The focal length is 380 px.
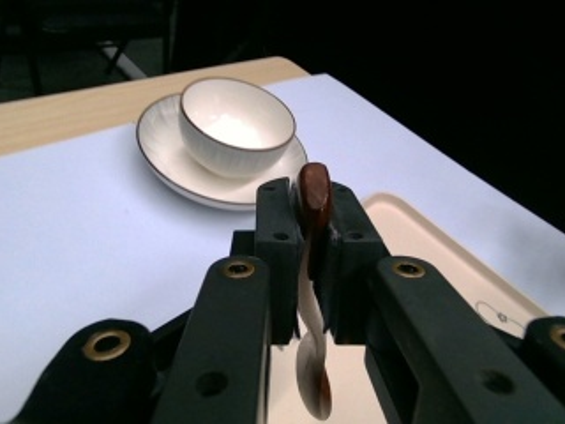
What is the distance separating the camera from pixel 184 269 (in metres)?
0.317

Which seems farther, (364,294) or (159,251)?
(159,251)

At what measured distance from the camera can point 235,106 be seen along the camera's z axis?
0.410 metres

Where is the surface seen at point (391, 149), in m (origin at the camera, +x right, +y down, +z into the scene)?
(0.162, -0.094, 0.575)

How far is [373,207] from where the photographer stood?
455mm

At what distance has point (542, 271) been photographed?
48.5cm

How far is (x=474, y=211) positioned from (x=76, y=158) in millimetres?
494

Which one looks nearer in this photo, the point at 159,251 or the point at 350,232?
the point at 350,232

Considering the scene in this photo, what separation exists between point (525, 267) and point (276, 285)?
50.1 centimetres

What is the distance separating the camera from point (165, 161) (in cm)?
38.1

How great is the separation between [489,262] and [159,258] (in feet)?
1.249

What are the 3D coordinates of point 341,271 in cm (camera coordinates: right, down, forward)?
(1.3, 1.3, 8.3)

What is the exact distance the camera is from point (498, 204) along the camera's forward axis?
570 mm

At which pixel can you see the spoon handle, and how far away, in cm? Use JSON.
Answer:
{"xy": [313, 195], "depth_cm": 9.1}

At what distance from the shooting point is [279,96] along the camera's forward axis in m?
0.575

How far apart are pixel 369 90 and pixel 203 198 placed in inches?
42.83

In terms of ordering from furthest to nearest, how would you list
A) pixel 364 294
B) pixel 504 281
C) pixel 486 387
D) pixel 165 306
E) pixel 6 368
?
pixel 504 281 → pixel 165 306 → pixel 6 368 → pixel 364 294 → pixel 486 387

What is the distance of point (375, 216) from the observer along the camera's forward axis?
446 millimetres
